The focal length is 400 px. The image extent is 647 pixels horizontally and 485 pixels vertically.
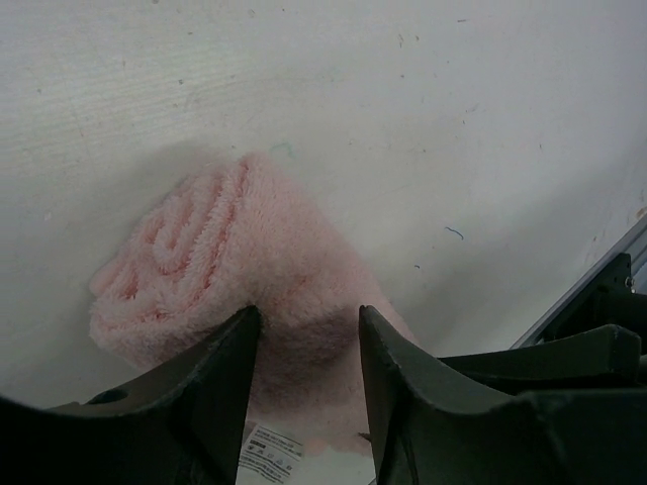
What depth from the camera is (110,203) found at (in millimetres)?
154

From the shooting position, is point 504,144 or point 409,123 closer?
point 409,123

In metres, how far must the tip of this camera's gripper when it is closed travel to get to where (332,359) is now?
0.022

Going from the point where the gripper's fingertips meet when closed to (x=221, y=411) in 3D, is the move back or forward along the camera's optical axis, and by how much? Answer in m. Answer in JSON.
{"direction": "back", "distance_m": 0.052}

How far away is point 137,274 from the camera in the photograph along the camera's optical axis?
146mm

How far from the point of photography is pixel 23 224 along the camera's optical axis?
13.8 centimetres

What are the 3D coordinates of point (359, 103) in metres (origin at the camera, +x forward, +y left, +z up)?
(0.220, -0.016, 0.080)

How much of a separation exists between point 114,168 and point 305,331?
0.098m

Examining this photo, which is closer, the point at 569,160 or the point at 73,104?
the point at 73,104

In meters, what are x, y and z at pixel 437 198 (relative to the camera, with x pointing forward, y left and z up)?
(0.270, -0.073, 0.032)

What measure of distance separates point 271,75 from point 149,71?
2.18 inches

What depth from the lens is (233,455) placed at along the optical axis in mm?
108

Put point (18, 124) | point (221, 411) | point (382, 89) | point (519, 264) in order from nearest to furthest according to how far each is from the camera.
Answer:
point (221, 411) < point (18, 124) < point (382, 89) < point (519, 264)

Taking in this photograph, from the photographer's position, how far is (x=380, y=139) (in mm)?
233

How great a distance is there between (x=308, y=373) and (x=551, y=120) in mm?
328

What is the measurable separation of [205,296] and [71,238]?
0.199 feet

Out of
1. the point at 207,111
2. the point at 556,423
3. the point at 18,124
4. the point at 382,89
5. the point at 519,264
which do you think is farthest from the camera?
the point at 519,264

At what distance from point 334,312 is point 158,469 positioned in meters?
0.093

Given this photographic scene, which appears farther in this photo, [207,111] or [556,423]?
[207,111]

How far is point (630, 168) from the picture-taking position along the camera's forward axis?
0.479 meters

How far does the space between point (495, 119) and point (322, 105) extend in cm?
16.3

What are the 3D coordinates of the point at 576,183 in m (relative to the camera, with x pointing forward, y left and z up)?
(0.397, -0.251, 0.063)

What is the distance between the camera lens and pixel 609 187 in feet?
1.462

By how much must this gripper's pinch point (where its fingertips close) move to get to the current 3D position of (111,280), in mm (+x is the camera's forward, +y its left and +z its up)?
(2, 76, 11)

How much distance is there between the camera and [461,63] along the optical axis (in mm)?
268

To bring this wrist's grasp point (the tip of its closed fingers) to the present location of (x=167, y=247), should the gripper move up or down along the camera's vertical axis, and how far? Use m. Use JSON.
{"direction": "up", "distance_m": 0.024}

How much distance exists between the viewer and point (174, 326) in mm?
133
